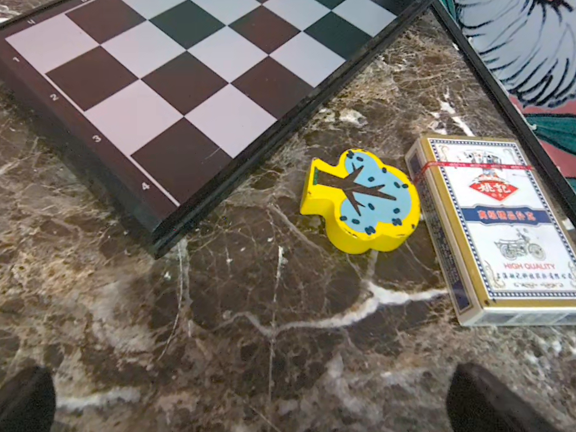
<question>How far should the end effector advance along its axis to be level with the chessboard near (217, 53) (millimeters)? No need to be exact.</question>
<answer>154 mm</answer>
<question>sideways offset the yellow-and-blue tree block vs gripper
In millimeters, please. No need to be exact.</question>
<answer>55 mm right</answer>
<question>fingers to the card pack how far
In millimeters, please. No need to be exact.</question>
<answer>159 mm</answer>
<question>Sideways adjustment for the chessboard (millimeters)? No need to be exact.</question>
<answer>16 mm left</answer>
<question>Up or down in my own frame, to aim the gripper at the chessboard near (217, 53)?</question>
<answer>up</answer>
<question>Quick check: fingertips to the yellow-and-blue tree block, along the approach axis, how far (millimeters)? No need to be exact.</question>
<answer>101 mm</answer>
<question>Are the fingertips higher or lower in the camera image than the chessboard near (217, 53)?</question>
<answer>lower</answer>
